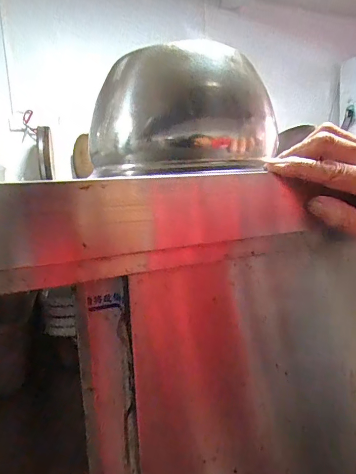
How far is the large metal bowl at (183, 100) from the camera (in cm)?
44.4
